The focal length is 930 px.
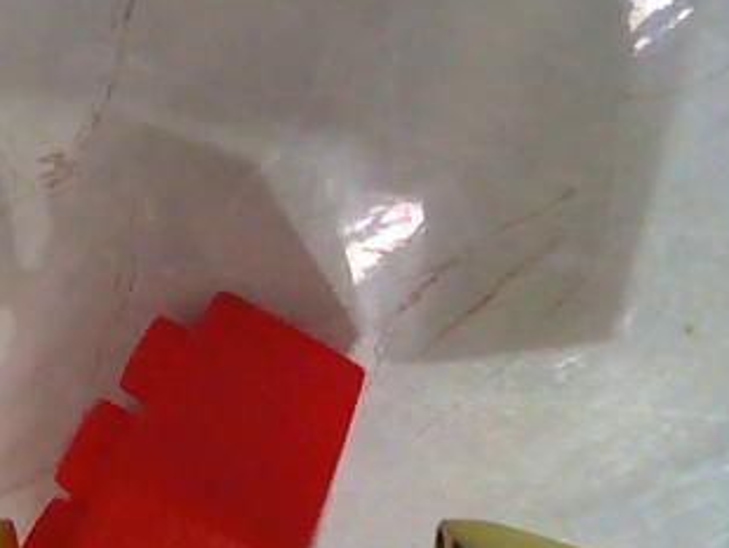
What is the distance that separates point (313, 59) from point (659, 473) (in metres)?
0.07

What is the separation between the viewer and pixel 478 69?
3.52 inches

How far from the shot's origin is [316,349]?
4.11 inches

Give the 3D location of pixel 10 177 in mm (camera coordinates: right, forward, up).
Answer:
(-38, 95, 10)

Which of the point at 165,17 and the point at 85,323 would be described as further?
the point at 85,323

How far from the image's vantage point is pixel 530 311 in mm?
105

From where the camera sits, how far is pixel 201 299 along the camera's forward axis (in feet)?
0.34

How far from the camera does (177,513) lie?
8.7cm

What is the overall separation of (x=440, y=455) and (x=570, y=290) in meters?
0.03

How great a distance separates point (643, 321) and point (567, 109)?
2.7 centimetres

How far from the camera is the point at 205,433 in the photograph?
9.3cm

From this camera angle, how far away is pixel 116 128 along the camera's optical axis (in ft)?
0.30

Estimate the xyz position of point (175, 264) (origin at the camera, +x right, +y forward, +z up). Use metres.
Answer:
(-0.021, 0.102, 0.001)

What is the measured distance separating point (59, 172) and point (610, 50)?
5.6 cm

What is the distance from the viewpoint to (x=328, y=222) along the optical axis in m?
0.10

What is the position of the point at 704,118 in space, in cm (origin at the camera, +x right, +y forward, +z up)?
(3.2, 9.2, 1.5)

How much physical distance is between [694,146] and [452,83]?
24mm

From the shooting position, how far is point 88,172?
9.5 cm
